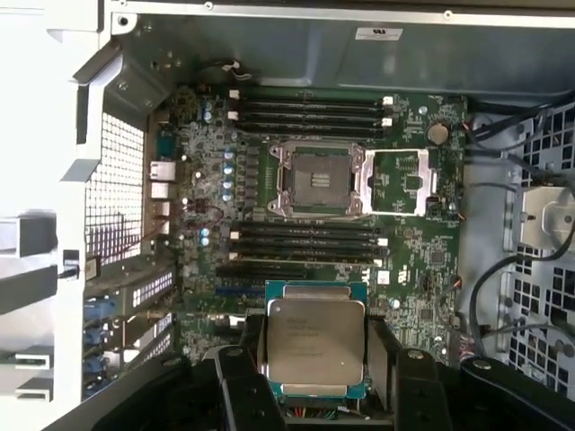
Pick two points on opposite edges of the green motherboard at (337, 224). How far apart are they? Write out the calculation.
True size: about 28.6 cm
Endpoints: (175, 223), (459, 225)
Size in pixels = sqrt((459 - 175)^2 + (225 - 223)^2) = 284 px
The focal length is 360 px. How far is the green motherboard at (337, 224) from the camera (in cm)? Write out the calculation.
Distance = focal length * true size / size in pixels = 360 * 28.6 / 284 = 36.3 cm
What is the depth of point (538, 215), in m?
0.274
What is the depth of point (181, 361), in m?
0.101
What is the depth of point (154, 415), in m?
0.092
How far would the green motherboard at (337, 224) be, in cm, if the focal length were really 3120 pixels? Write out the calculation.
Distance = focal length * true size / size in pixels = 3120 * 28.6 / 284 = 314.2 cm
